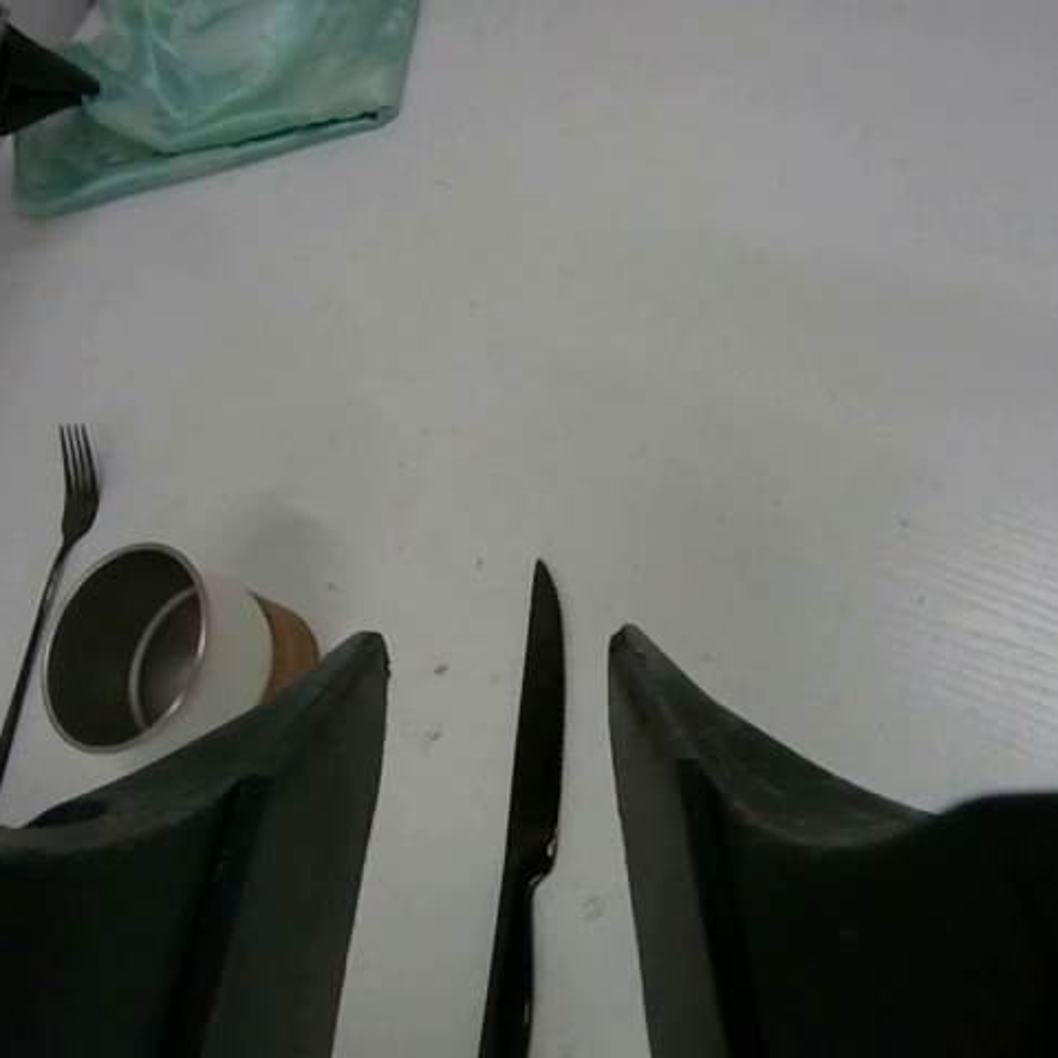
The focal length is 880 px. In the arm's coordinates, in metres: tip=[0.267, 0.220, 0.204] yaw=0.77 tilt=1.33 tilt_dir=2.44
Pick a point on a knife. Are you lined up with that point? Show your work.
Knife: pixel (534, 810)
Going straight down, the gripper lands at: (708, 792)
Gap right in the picture ≈ -0.064 m
Gap up in the picture ≈ -0.002 m
Picture right, in the arm's axes = (cos(yaw), sin(yaw)) = (cos(0.77), sin(0.77)) = (0.718, 0.696)
Picture up, in the arm's axes = (-sin(yaw), cos(yaw)) = (-0.696, 0.718)
Move = gap right · picture right + gap up · picture up = -0.064 · (0.718, 0.696) + (-0.002) · (-0.696, 0.718) = (-0.045, -0.046) m
Target = tip + move = (0.267, 0.220) + (-0.045, -0.046) = (0.222, 0.174) m
Length of the move = √((-0.045)² + (-0.046)²) = 0.064 m
Lined up (within 0.02 m)? 0.064 ≥ 0.02, so no
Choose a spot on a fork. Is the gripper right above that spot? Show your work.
Fork: pixel (78, 468)
Going straight down, the gripper lands at: (708, 792)
Gap right in the picture ≈ -0.321 m
Gap up in the picture ≈ 0.189 m
Picture right, in the arm's axes = (cos(yaw), sin(yaw)) = (cos(0.77), sin(0.77)) = (0.718, 0.696)
Picture up, in the arm's axes = (-sin(yaw), cos(yaw)) = (-0.696, 0.718)
Move = gap right · picture right + gap up · picture up = -0.321 · (0.718, 0.696) + 0.189 · (-0.696, 0.718) = (-0.362, -0.088) m
Target = tip + move = (0.267, 0.220) + (-0.362, -0.088) = (-0.095, 0.132) m
Length of the move = √((-0.362)² + (-0.088)²) = 0.373 m
Lined up (within 0.02 m)? 0.373 ≥ 0.02, so no
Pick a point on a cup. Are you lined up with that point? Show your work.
Cup: pixel (157, 644)
Going straight down, the gripper lands at: (708, 792)
Gap right in the picture ≈ -0.210 m
Gap up in the picture ≈ 0.066 m
Picture right, in the arm's axes = (cos(yaw), sin(yaw)) = (cos(0.77), sin(0.77)) = (0.718, 0.696)
Picture up, in the arm's axes = (-sin(yaw), cos(yaw)) = (-0.696, 0.718)
Move = gap right · picture right + gap up · picture up = -0.210 · (0.718, 0.696) + 0.066 · (-0.696, 0.718) = (-0.197, -0.099) m
Target = tip + move = (0.267, 0.220) + (-0.197, -0.099) = (0.070, 0.121) m
Length of the move = √((-0.197)² + (-0.099)²) = 0.220 m
Lined up (within 0.02 m)? 0.220 ≥ 0.02, so no
